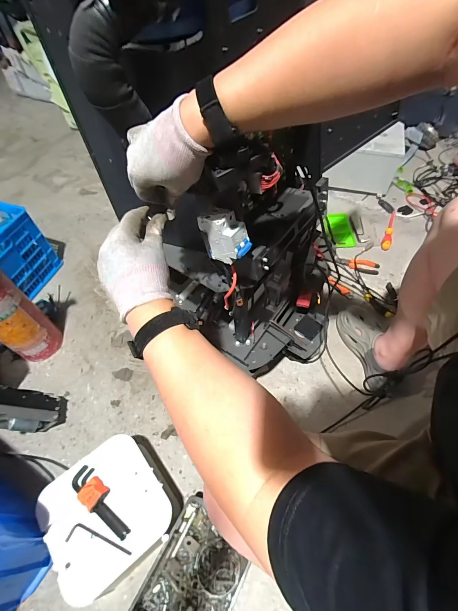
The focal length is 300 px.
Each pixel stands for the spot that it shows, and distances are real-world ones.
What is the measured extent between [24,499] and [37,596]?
0.199 meters

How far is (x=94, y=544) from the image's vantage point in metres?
0.609

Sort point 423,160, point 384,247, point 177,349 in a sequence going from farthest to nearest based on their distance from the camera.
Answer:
point 423,160
point 384,247
point 177,349

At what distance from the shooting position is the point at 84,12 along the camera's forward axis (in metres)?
0.319

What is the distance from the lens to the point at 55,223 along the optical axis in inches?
52.64

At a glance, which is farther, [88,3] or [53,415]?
[53,415]

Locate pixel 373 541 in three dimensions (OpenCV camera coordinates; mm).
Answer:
(72, 117, 150)

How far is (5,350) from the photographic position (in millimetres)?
960

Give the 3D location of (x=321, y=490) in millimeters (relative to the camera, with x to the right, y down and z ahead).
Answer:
(60, 120, 196)

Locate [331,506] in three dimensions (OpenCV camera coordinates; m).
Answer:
(0.062, 0.121, 0.181)

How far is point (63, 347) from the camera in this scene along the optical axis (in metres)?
1.002

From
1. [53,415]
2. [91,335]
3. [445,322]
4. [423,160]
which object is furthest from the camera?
[423,160]

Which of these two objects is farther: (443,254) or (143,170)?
(443,254)

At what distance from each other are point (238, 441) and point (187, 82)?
1.528 ft

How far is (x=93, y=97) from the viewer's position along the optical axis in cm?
36.6

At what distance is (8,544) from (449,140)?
2.200 metres

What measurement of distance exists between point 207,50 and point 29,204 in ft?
4.448

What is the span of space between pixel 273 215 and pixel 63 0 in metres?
0.420

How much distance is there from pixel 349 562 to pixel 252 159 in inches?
14.27

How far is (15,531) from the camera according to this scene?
0.592 m

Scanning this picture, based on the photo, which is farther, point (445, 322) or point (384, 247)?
point (384, 247)

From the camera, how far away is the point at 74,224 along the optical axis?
1295 millimetres

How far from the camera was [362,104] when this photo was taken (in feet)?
0.983
